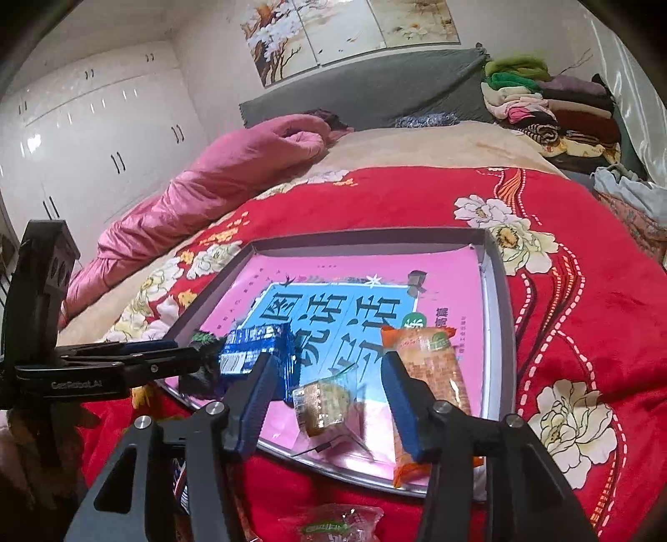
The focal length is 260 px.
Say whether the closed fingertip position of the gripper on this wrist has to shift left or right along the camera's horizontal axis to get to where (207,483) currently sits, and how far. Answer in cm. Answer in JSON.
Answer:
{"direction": "left", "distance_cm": 3.1}

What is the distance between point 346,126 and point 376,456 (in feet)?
6.90

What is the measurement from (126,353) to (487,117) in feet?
6.85

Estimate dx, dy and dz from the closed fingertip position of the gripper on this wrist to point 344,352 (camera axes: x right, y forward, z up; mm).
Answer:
(10, 65, -10)

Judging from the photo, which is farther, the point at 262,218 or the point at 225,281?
the point at 262,218

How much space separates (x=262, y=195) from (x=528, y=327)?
682 mm

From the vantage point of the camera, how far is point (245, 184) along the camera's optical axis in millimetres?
745

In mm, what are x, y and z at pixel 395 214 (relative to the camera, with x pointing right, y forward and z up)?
(94, 351, 112)

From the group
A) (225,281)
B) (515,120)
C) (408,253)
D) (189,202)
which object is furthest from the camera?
(515,120)

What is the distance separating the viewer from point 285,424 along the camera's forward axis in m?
0.16

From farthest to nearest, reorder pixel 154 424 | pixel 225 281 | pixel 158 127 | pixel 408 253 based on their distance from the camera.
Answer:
pixel 158 127, pixel 225 281, pixel 408 253, pixel 154 424

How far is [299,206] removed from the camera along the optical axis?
0.48 m

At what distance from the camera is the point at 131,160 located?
1634 mm

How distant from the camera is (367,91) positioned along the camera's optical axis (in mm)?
1487

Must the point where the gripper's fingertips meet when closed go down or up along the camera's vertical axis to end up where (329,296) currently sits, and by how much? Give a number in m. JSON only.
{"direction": "up", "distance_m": 0.032}

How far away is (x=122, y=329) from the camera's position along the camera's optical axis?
0.34m

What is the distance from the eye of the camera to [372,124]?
1.61 meters

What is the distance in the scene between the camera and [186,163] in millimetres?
2194

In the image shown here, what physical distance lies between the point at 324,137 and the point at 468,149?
89.1 cm

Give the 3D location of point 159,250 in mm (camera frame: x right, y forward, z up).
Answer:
(-521, 648, 126)

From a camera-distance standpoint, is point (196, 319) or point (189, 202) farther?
point (189, 202)

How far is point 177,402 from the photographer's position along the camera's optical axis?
0.591 feet

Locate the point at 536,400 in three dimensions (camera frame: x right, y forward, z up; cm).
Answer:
(13.0, 11.1, -6.9)

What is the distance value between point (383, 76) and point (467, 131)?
100.3 centimetres

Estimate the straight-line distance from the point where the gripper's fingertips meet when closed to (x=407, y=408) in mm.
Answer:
57

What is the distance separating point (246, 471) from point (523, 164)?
750 millimetres

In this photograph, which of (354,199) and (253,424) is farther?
(354,199)
